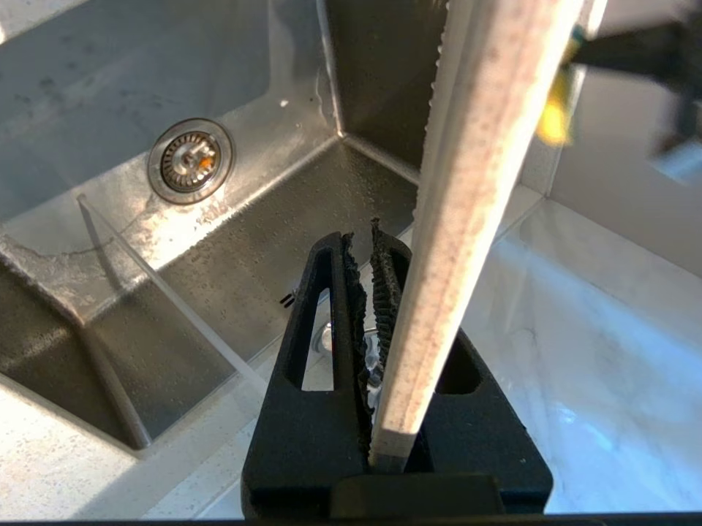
<question>Say the depth of the spot at (72, 67). Answer in cm. A rough figure will do.</question>
<answer>43</answer>
<question>Is the spot at (605, 183) nearer to the camera than the spot at (206, 355), or the other way round?</question>
<answer>spot at (206, 355)</answer>
<question>Estimate the distance between the camera and the spot at (19, 73). Answer in cm. A rough figure will do.</question>
<answer>40</answer>
<question>Which would the camera see as farther away: the spot at (122, 161) or the spot at (500, 358)?</question>
<answer>spot at (500, 358)</answer>
<question>What distance separates the spot at (308, 79) from the camera? Answer in cm. A rough figure will do.</question>
<answer>65</answer>
<question>How far off is the spot at (206, 355) from the spot at (72, 67)? Answer in cm. A rough figure will do.</question>
<answer>34</answer>
